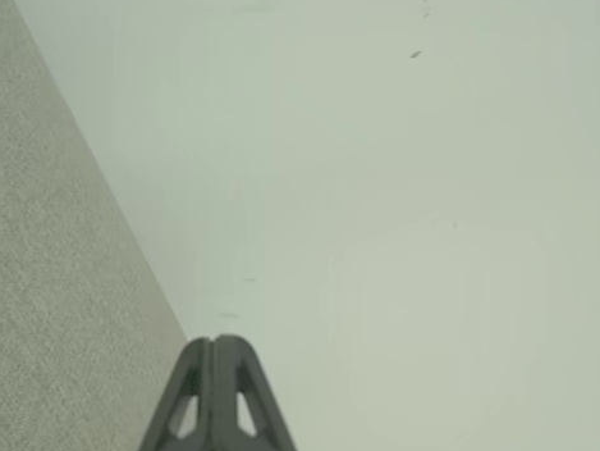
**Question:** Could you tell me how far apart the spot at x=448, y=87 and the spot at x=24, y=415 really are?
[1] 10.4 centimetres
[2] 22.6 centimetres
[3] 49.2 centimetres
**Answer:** 3

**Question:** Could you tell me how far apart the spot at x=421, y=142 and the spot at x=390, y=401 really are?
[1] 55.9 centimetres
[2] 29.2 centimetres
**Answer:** 2

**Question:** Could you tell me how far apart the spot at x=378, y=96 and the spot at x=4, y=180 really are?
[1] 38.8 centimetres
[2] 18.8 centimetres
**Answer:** 1

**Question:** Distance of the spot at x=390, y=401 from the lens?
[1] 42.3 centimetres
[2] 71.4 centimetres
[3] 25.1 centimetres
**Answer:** 2

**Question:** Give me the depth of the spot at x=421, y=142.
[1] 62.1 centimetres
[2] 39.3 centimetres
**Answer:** 1

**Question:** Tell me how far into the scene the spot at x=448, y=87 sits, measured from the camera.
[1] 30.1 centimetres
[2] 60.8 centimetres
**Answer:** 2

